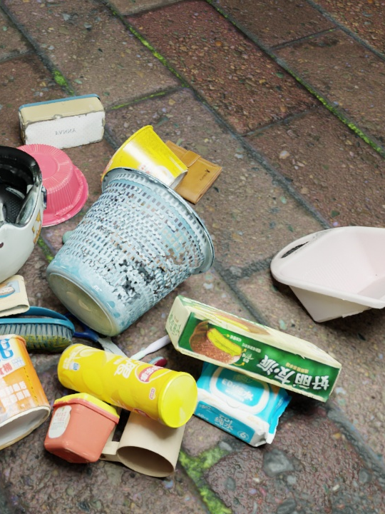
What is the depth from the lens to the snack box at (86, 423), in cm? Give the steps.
Opposite edges: (94, 396), (62, 458)
Real size parallel to the image plane ≈ 9.6 cm
Apparent size = √((94 − 62)² + (458 − 396)²) = 70 px
Focal length ≈ 650 px
Distance = focal length × real size ÷ apparent size = 650 × 9.6 ÷ 70 = 89.1 cm
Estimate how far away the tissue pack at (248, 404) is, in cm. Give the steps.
Opposite edges: (196, 381), (282, 414)
Real size parallel to the image plane ≈ 13.6 cm
Apparent size = √((282 − 196)² + (414 − 381)²) = 92 px
Distance = focal length × real size ÷ apparent size = 650 × 13.6 ÷ 92 = 96.1 cm
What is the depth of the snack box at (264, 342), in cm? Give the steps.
Opposite edges: (166, 319), (335, 379)
Real size parallel to the image plane ≈ 26.5 cm
Apparent size = √((335 − 166)² + (379 − 319)²) = 179 px
Distance = focal length × real size ÷ apparent size = 650 × 26.5 ÷ 179 = 96.2 cm
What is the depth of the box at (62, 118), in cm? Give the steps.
Opposite edges: (20, 130), (105, 116)
Real size parallel to the image plane ≈ 17.2 cm
Apparent size = √((105 − 20)² + (130 − 116)²) = 86 px
Distance = focal length × real size ÷ apparent size = 650 × 17.2 ÷ 86 = 130.0 cm
